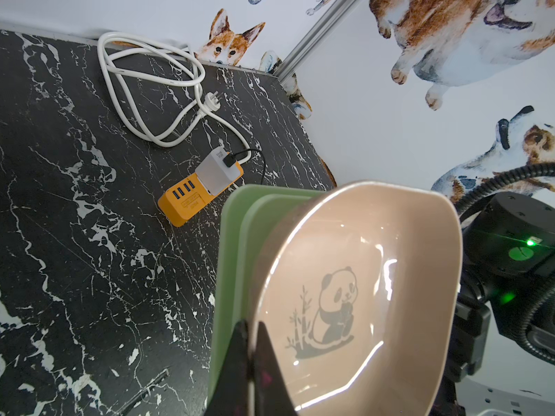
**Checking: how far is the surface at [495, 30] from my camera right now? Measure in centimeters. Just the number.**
51.4

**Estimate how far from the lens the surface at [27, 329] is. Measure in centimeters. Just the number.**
19.1

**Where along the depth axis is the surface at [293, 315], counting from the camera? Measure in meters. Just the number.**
0.138

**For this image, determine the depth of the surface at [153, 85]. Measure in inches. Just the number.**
15.0

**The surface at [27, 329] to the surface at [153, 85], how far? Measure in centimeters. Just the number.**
36.1

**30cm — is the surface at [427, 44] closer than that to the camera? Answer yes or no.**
no

